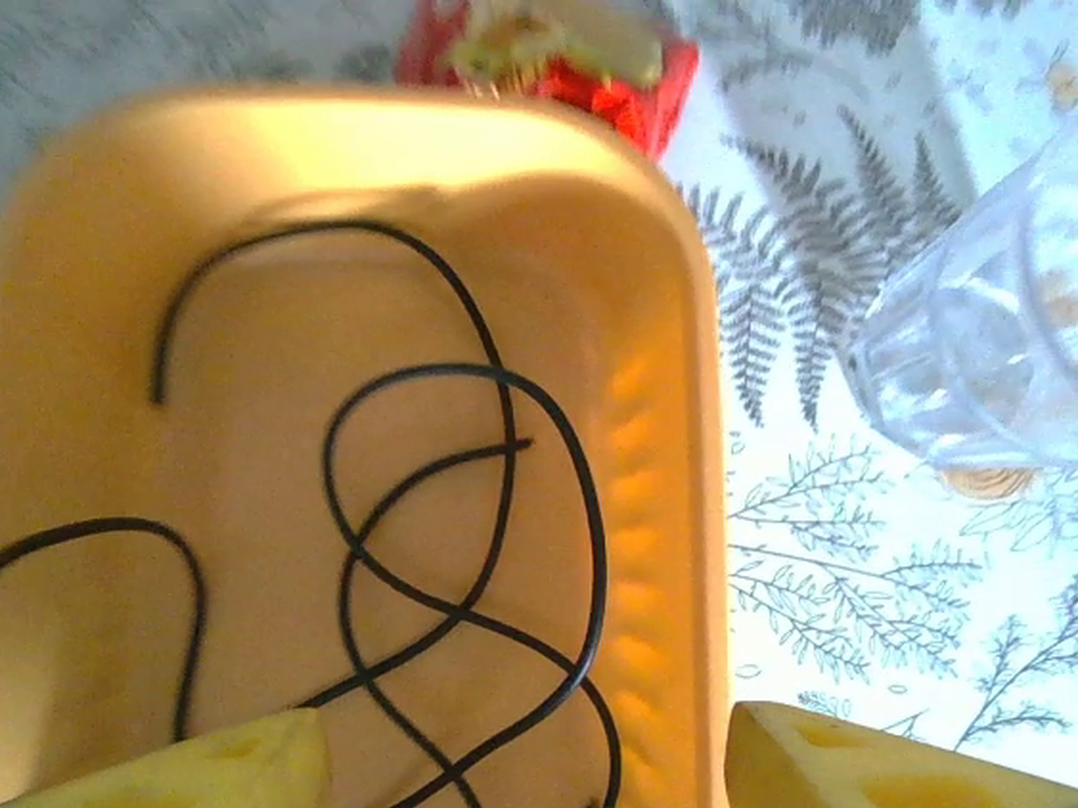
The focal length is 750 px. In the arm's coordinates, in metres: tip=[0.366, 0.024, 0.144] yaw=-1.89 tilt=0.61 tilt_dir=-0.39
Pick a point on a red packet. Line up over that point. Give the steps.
Red packet: pixel (642, 110)
Spot straight below the gripper: (501, 655)
Error right in the image ≈ 0.039 m
Error up in the image ≈ 0.144 m
Image right, in the arm's axes = (cos(yaw), sin(yaw)) = (cos(-1.89), sin(-1.89)) = (-0.314, -0.949)
Image up, in the arm's axes = (-sin(yaw), cos(yaw)) = (0.949, -0.314)
Move = error right * image right + error up * image up = 0.039 * (-0.314, -0.949) + 0.144 * (0.949, -0.314) = (0.124, -0.082) m
Target = tip + move = (0.366, 0.024) + (0.124, -0.082) = (0.490, -0.058) m
Distance to move = sqrt(0.124^2 + (-0.082)^2) = 0.149 m
Lined up before the move (within 0.02 m)? 0.149 >= 0.02, so no
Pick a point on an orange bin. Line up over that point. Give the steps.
Orange bin: pixel (575, 247)
Spot straight below the gripper: (501, 655)
Error right in the image ≈ 0.022 m
Error up in the image ≈ 0.115 m
Image right, in the arm's axes = (cos(yaw), sin(yaw)) = (cos(-1.89), sin(-1.89)) = (-0.314, -0.949)
Image up, in the arm's axes = (-sin(yaw), cos(yaw)) = (0.949, -0.314)
Move = error right * image right + error up * image up = 0.022 * (-0.314, -0.949) + 0.115 * (0.949, -0.314) = (0.102, -0.057) m
Target = tip + move = (0.366, 0.024) + (0.102, -0.057) = (0.468, -0.033) m
Distance to move = sqrt(0.102^2 + (-0.057)^2) = 0.117 m
Lined up before the move (within 0.02 m)? 0.117 >= 0.02, so no
